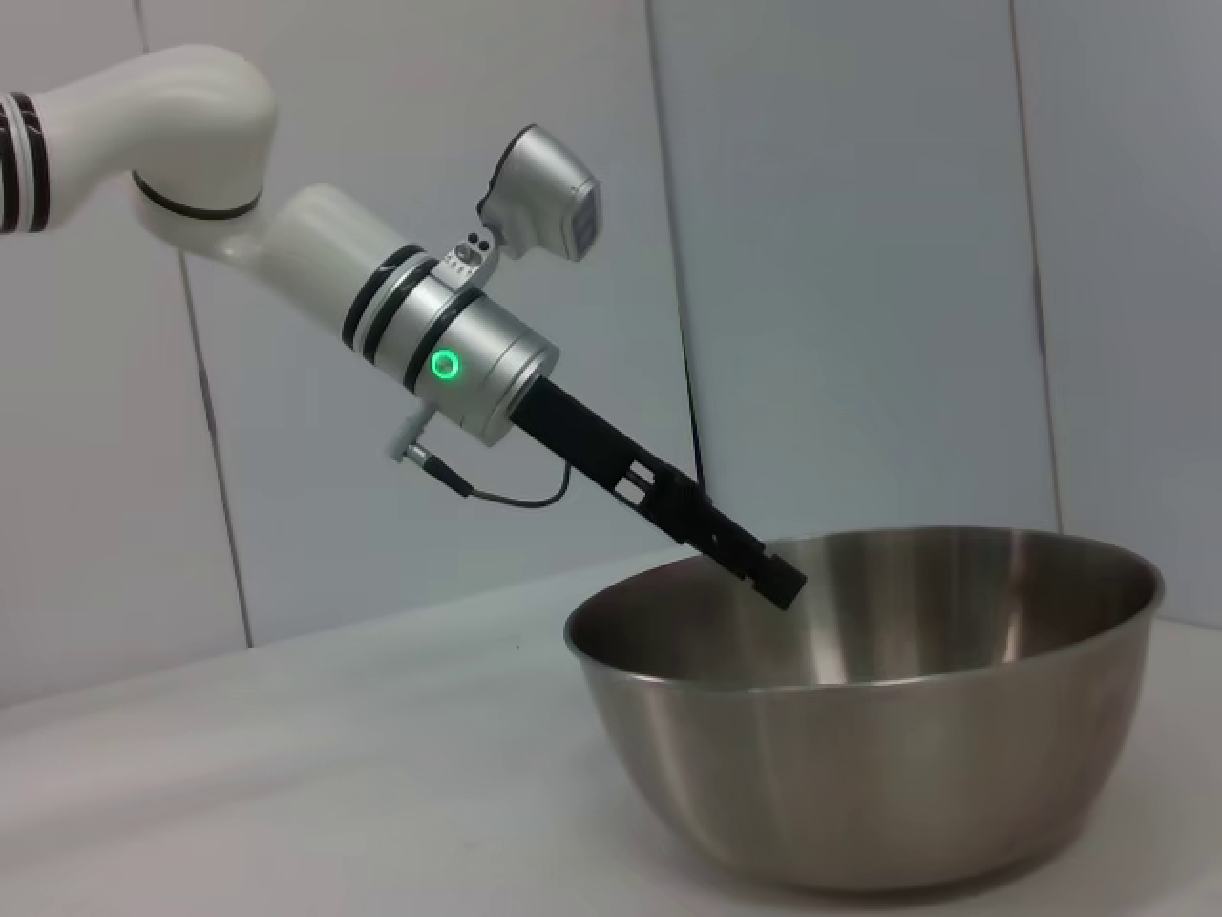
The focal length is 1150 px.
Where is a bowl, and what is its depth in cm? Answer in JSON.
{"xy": [900, 765], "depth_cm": 36.1}
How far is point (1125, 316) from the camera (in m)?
0.649
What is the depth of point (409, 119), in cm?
91.1
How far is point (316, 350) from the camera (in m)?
0.882
